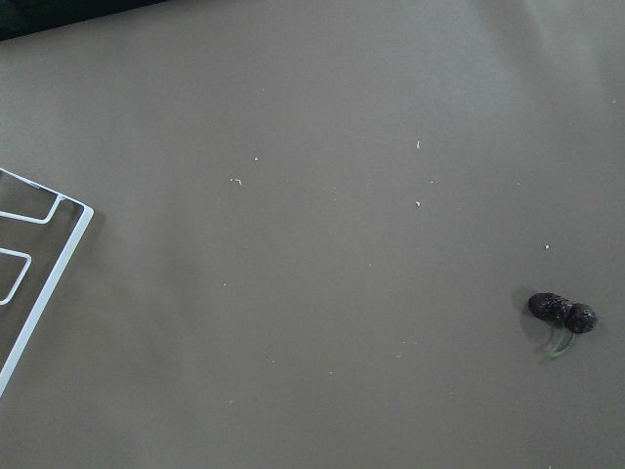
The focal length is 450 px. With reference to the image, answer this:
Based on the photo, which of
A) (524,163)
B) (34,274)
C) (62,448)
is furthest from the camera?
(524,163)

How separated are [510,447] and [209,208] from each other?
1.037 ft

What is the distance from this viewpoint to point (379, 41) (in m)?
0.43

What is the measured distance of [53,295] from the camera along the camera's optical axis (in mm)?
378

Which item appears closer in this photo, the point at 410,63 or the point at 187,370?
the point at 187,370

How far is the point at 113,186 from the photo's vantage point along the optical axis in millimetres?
396

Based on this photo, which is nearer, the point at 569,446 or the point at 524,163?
the point at 569,446

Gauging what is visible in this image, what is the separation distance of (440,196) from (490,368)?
0.15 metres

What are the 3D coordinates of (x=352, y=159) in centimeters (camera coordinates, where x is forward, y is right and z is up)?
(40.5, 3.5, 6.9)

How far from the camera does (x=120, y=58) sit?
16.49 inches

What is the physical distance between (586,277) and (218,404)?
328mm

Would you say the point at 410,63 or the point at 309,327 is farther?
the point at 410,63

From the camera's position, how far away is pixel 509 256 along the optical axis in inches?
15.45

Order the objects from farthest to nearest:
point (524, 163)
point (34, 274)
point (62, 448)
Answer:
point (524, 163), point (34, 274), point (62, 448)

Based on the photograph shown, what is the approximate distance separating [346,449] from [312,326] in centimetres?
10.0

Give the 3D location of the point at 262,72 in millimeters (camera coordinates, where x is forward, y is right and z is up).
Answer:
(419, -47, 152)

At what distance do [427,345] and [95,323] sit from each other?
0.902ft

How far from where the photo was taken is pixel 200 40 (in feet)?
1.39

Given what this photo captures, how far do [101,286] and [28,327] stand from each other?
6.4cm

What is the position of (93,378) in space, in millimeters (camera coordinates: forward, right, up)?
(367, -178, -114)

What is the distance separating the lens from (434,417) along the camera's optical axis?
36.7cm

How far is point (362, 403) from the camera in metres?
0.37

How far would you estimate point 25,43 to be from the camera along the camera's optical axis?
42.0 cm
